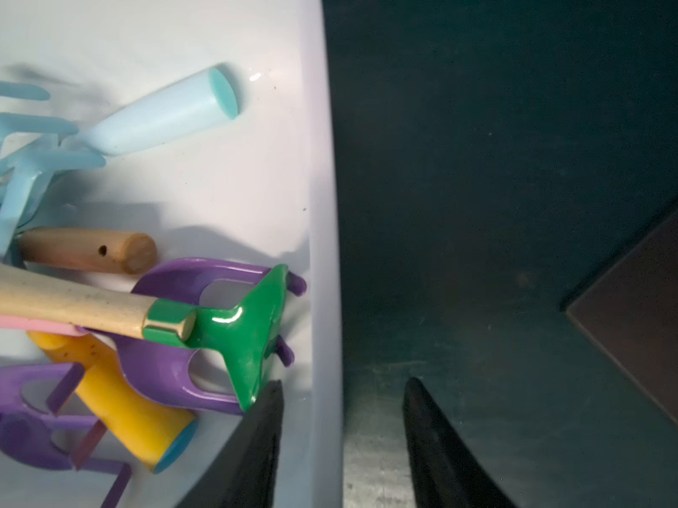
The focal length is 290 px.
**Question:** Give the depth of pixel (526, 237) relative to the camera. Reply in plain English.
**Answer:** Pixel (526, 237) appears at a camera distance of 13.5 cm.

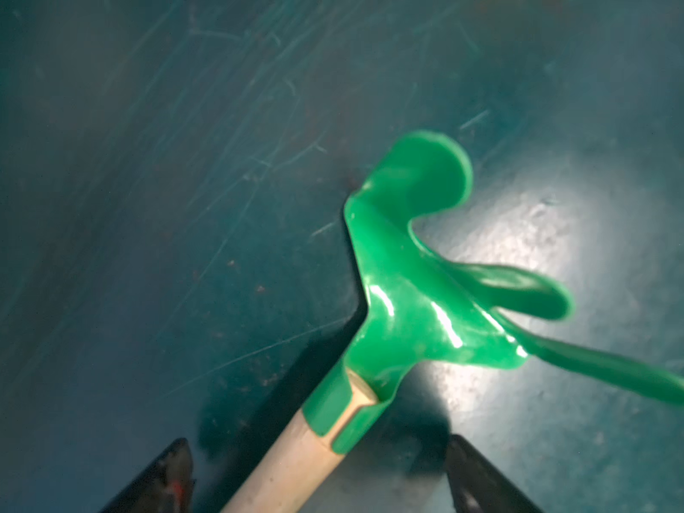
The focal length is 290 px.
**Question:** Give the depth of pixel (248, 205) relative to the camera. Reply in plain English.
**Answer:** Pixel (248, 205) appears at a camera distance of 8.6 cm.

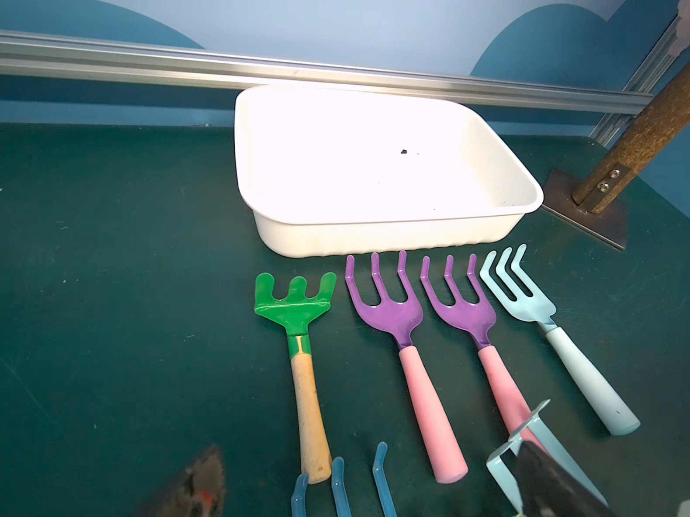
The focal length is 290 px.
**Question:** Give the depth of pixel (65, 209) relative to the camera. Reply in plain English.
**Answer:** Pixel (65, 209) appears at a camera distance of 31.9 cm.

